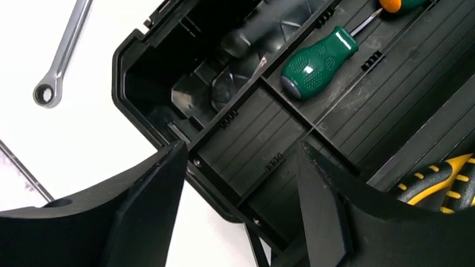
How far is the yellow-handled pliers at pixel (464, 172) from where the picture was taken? About 0.157 m.
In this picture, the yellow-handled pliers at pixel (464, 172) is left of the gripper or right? Right.
